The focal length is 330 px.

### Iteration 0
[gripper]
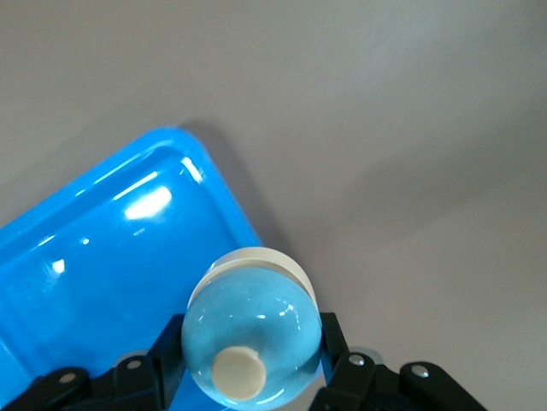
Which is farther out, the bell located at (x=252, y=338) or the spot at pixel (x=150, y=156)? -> spot at pixel (x=150, y=156)
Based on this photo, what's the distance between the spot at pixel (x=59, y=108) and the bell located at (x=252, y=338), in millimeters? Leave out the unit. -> 298

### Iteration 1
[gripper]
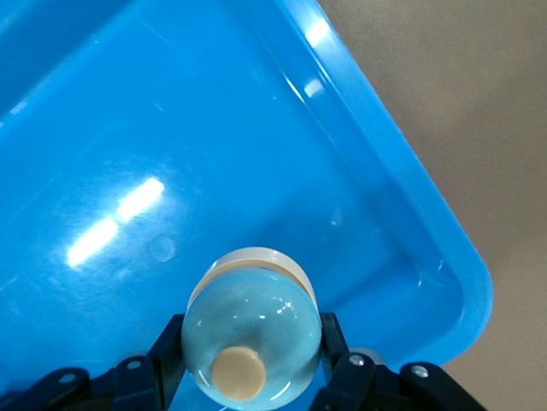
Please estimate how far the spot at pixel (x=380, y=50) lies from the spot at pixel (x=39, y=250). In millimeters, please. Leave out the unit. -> 224
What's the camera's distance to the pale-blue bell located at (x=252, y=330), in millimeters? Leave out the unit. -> 120
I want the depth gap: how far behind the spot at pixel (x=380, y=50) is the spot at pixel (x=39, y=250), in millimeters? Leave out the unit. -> 27
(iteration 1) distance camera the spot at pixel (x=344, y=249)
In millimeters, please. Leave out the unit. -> 190

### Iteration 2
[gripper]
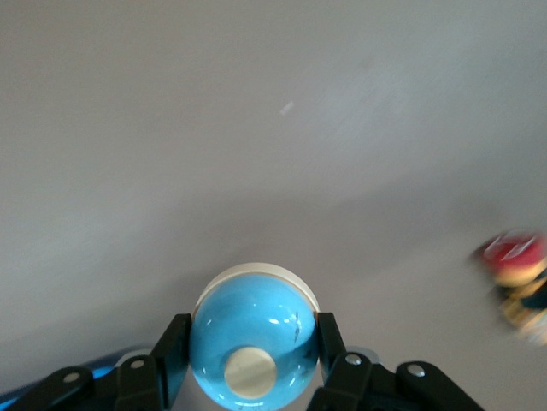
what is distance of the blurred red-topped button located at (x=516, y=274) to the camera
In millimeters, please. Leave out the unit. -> 243

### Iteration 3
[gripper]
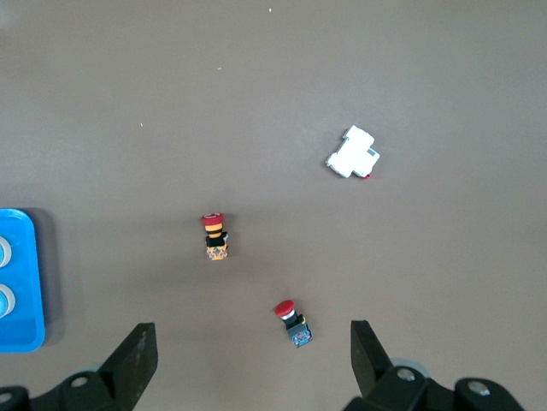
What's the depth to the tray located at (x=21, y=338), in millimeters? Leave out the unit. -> 612
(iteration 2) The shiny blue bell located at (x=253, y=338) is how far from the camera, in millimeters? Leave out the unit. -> 125
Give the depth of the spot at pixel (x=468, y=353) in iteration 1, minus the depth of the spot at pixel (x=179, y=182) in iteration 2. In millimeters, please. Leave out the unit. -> -74
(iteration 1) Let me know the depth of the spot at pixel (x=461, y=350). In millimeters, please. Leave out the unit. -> 168
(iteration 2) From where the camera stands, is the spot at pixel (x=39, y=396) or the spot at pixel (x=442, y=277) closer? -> spot at pixel (x=39, y=396)
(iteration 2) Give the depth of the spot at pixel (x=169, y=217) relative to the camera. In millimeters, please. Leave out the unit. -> 281
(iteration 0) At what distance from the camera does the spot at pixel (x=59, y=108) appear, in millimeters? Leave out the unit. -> 302
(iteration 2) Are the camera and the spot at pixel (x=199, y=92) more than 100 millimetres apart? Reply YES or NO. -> YES
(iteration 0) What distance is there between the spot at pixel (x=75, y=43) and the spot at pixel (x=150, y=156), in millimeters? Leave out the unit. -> 126
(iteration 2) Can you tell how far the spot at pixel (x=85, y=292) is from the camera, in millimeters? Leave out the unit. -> 292
